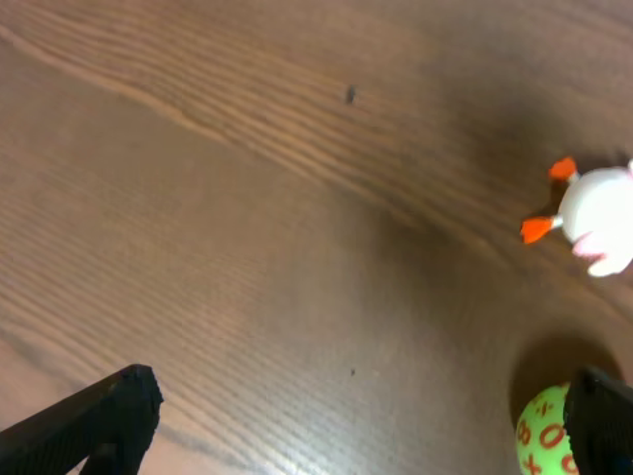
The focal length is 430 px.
Query: If the robot kept only the left half of the image, would the green ball near 542,442 still be visible?
Result: no
Query: Suppose I mirror this picture across its vertical axis. Would the green ball near 542,442 then appear on the right or left?
Result: left
